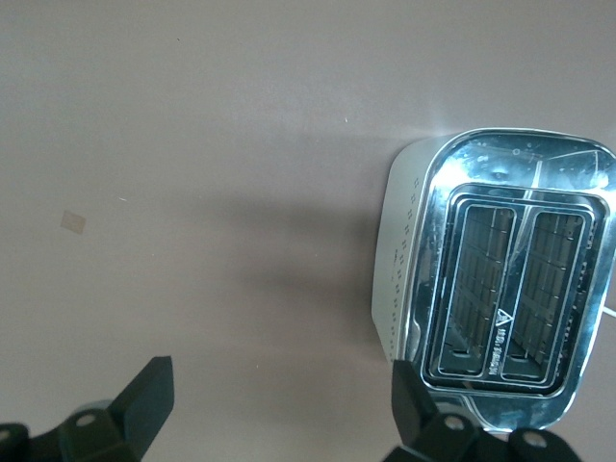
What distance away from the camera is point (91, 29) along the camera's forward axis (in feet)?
1.396

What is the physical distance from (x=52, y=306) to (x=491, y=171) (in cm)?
54.0

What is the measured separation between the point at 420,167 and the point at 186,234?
30.1 cm

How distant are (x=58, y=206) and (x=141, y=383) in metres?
0.432

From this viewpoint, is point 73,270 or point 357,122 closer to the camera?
point 357,122

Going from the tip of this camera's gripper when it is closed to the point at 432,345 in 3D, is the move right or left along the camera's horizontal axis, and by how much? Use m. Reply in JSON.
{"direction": "right", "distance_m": 0.109}

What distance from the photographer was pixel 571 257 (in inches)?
11.42

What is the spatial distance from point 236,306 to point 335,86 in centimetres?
30.0

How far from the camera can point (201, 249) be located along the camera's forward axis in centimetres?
47.2

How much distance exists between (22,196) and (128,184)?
13.6cm

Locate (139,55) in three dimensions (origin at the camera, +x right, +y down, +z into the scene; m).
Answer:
(-0.200, -0.206, 0.430)

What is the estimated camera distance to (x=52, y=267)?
47.7 cm

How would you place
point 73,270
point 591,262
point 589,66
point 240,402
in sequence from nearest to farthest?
point 591,262, point 589,66, point 73,270, point 240,402

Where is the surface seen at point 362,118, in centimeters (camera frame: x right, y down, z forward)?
(6.1, -13.4, 43.8)

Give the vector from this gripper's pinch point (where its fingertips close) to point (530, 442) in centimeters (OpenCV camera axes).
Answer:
(6.7, -0.6, -6.9)

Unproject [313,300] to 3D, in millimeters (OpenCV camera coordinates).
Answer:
(4, 88, 482)

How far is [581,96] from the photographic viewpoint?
0.429m

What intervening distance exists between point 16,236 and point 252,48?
37.9 cm

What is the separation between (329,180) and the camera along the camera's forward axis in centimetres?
45.3

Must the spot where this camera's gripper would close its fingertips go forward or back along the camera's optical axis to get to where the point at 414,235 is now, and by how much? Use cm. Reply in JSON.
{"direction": "forward", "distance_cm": 12.7}

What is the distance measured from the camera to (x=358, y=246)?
0.467 meters

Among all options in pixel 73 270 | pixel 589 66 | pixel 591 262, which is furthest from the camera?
pixel 73 270

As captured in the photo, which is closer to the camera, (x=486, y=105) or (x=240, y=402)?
(x=486, y=105)

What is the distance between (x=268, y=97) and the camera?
0.436 meters

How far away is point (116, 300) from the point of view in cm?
48.6

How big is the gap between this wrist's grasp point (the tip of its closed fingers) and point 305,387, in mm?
374

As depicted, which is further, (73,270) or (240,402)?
(240,402)
